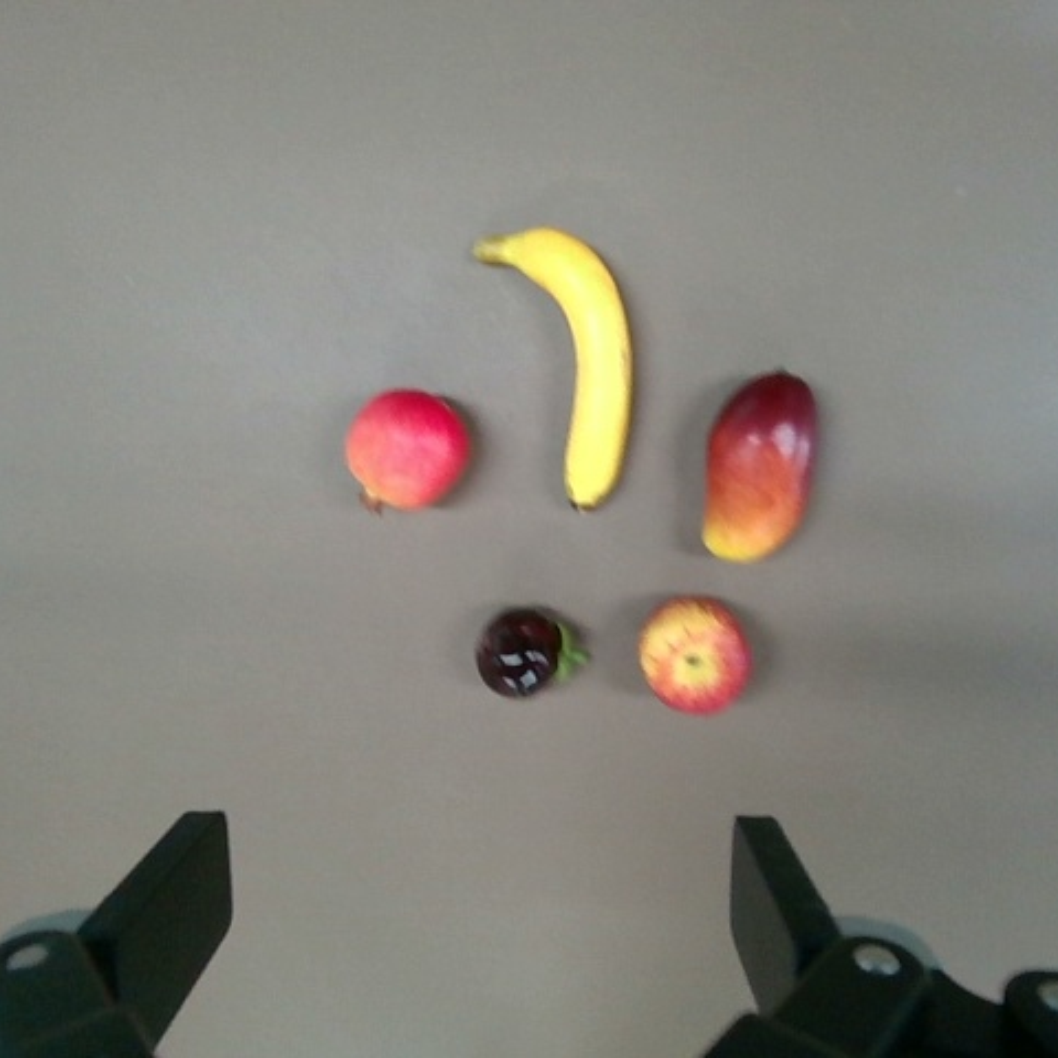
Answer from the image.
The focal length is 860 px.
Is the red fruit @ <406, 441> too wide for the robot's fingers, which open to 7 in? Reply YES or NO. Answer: NO.
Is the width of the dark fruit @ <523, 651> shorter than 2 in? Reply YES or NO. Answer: NO.
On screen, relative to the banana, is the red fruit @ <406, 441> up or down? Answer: Down.
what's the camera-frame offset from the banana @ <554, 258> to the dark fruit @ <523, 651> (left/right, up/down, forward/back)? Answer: 0.8 in to the left, then 9.9 in down, then 0.7 in forward.
